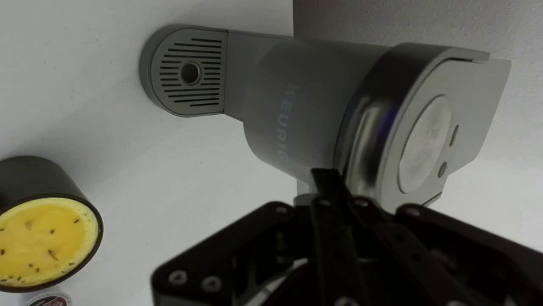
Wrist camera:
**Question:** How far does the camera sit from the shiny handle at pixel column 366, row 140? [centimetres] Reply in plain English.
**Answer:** Seen from the camera, the shiny handle at pixel column 366, row 140 lies at a depth of 16.6 cm.

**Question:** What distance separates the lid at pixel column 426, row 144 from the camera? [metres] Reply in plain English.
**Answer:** The camera is separated from the lid at pixel column 426, row 144 by 0.193 m.

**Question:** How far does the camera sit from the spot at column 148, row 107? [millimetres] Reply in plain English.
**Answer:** Along the camera's viewing axis, the spot at column 148, row 107 is 378 mm out.

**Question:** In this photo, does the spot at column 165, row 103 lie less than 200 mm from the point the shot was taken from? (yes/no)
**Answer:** no

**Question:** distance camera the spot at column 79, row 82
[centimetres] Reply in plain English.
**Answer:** The range from the camera to the spot at column 79, row 82 is 32.0 cm.

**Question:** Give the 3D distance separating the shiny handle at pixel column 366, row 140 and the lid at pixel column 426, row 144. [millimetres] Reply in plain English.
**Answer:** The straight-line distance between the shiny handle at pixel column 366, row 140 and the lid at pixel column 426, row 144 is 53 mm.

